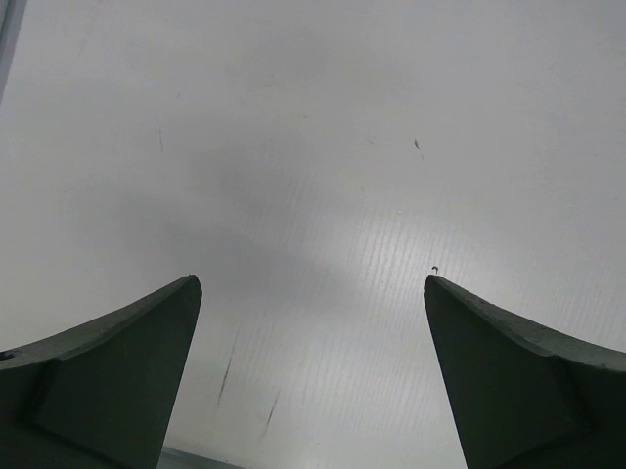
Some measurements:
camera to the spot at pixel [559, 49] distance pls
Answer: 10.6 inches
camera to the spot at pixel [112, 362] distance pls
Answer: 3.4 inches
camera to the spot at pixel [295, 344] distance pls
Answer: 11.2 inches
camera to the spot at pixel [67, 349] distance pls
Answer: 3.1 inches
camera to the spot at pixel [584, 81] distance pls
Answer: 10.7 inches
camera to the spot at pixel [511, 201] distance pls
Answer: 10.9 inches
